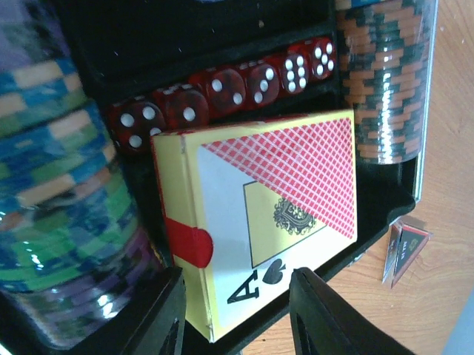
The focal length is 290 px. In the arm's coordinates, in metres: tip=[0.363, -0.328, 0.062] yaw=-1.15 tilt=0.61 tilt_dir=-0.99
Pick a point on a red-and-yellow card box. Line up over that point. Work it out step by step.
Red-and-yellow card box: at (259, 194)
Spot straight below the gripper: (234, 280)
Error right in the image ≈ 0.014 m
Error up in the image ≈ 0.026 m
Image right, in the arm's axes = (cos(yaw), sin(yaw)) = (cos(-1.15), sin(-1.15)) = (0.408, -0.913)
Image up, in the arm's axes = (-sin(yaw), cos(yaw)) = (0.913, 0.408)
Move = error right * image right + error up * image up = 0.014 * (0.408, -0.913) + 0.026 * (0.913, 0.408) = (0.029, -0.002) m
Goal = tip + move = (0.363, -0.328) + (0.029, -0.002) = (0.392, -0.330) m
Distance to move = sqrt(0.029^2 + (-0.002)^2) = 0.029 m
Lined up to begin with (within 0.02 m)? 0.029 >= 0.02, so no
